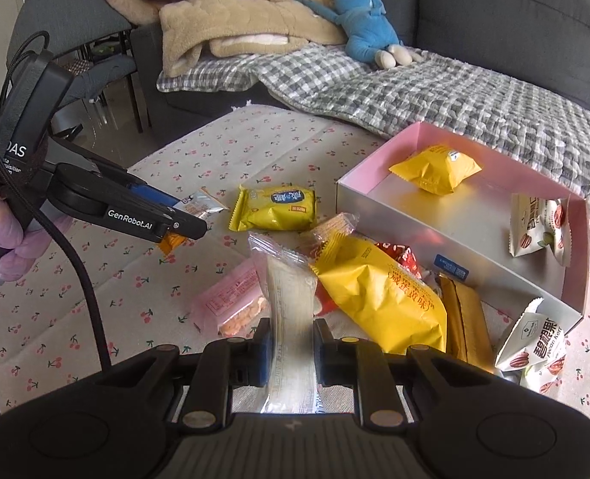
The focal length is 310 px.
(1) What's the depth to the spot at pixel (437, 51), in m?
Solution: 0.709
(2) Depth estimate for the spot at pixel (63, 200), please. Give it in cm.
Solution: 14.5
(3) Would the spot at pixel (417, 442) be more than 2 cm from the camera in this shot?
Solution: Yes.
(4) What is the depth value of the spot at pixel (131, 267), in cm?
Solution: 29.5
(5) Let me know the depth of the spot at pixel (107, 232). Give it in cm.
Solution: 33.6
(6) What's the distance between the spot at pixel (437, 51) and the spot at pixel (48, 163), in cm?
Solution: 91.8
